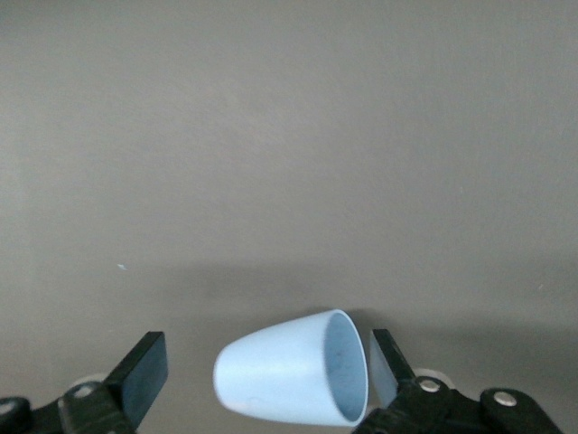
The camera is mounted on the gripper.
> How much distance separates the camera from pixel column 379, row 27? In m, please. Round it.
Around 0.26 m.
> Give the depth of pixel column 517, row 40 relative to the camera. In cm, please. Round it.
Around 23 cm.
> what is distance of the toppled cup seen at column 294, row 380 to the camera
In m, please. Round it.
Around 0.23 m.
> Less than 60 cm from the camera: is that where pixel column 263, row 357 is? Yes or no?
Yes.
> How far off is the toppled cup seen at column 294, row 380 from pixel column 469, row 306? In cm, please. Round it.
Around 14 cm.
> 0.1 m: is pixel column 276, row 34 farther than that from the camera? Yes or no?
Yes.
